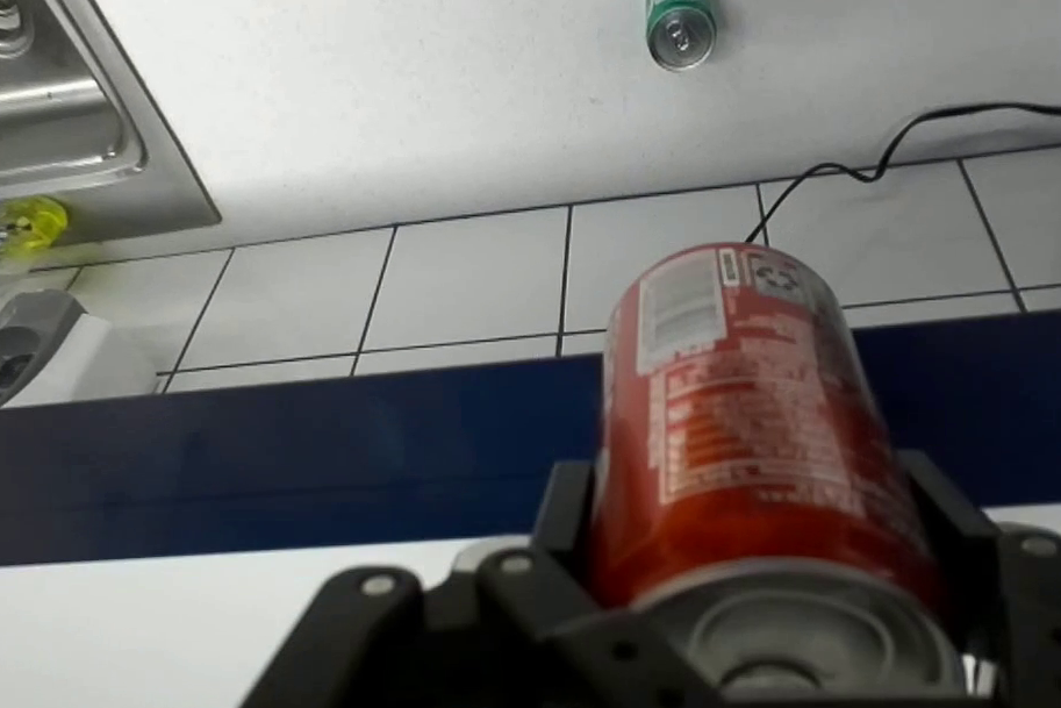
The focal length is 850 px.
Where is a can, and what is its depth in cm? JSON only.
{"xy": [755, 519], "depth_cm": 12.4}
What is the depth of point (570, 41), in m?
0.798
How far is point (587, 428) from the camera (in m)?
0.268
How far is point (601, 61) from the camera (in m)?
0.813
